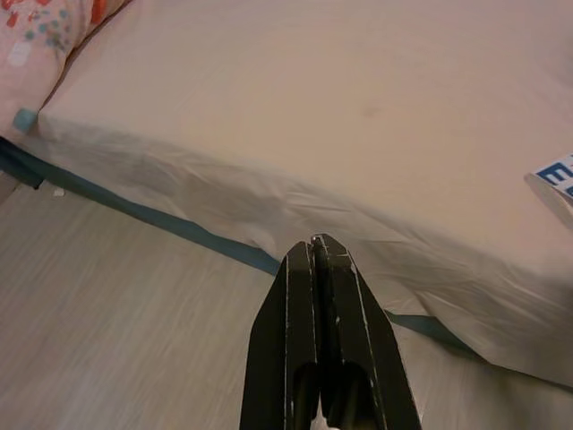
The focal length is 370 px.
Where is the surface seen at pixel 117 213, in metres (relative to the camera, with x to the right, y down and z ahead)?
(-0.474, -0.002, 1.006)

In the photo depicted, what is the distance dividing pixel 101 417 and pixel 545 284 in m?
0.848

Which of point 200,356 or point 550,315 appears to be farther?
point 200,356

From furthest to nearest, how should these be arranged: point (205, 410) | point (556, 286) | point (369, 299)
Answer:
1. point (205, 410)
2. point (556, 286)
3. point (369, 299)

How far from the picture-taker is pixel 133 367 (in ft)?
2.665

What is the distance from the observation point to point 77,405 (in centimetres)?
79.3

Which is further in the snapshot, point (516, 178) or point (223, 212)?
point (223, 212)

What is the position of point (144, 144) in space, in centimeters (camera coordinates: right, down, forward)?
(-21.5, -10.3, 54.1)

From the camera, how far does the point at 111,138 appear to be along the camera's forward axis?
570 millimetres

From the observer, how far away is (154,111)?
1.846 feet

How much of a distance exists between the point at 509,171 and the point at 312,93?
0.271m

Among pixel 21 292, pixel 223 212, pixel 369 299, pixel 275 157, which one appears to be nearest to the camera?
pixel 369 299

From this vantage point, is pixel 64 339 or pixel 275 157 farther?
pixel 64 339

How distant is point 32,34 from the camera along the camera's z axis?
62.1 cm

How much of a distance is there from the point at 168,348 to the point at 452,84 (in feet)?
2.478

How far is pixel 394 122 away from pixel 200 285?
602 millimetres

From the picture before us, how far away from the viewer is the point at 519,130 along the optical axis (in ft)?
1.481

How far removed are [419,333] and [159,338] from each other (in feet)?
1.855

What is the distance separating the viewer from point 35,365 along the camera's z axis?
84.3 cm

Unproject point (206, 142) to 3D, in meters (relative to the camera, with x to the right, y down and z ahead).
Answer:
(-0.117, -0.100, 0.513)

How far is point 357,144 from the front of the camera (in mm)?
471

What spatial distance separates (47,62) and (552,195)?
0.791 meters

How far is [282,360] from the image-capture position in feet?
0.221
